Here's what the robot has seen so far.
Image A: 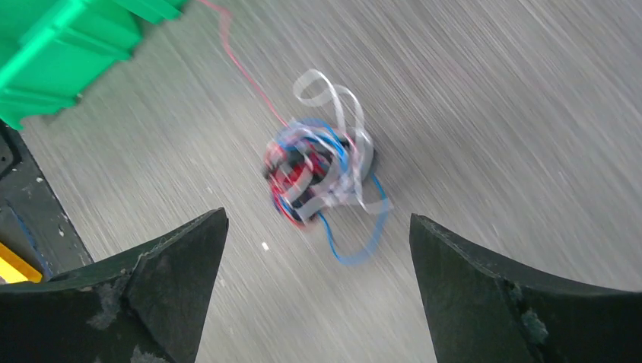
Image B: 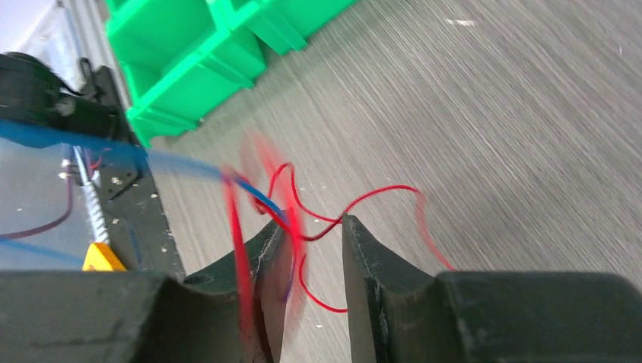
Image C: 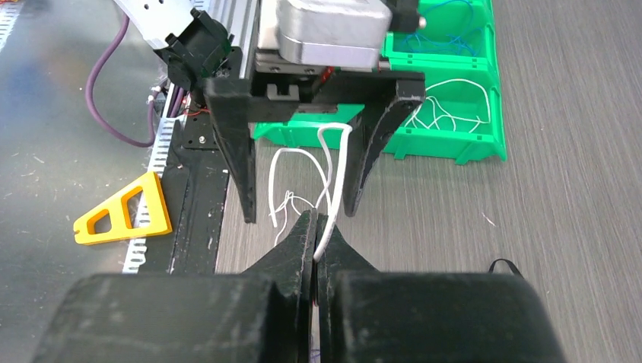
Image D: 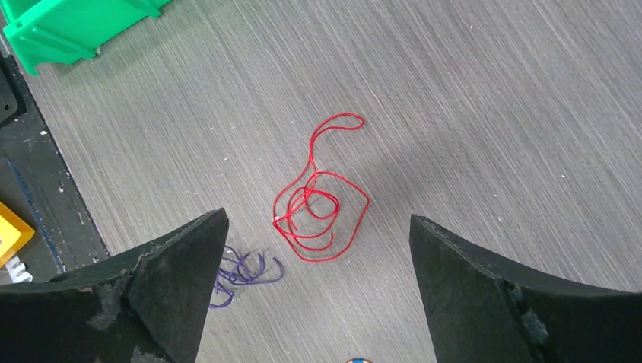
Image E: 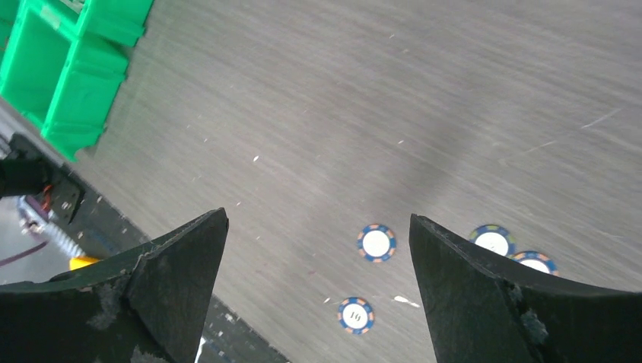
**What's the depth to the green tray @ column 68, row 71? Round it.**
0.41 metres

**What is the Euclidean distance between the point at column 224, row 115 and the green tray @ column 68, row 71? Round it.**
0.20 metres

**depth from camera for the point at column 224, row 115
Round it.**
0.42 metres

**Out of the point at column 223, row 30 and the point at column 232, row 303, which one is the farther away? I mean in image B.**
The point at column 223, row 30

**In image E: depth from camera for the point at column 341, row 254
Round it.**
0.37 metres

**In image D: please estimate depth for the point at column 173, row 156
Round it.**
0.35 metres

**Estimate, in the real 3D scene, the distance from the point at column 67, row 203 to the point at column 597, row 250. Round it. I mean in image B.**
0.63 metres

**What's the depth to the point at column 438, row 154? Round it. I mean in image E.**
0.32 metres

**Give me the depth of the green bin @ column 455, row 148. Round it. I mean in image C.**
0.45 metres

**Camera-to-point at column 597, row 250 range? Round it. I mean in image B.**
0.22 metres

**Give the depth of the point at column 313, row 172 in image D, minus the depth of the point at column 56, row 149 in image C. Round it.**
-0.20 metres

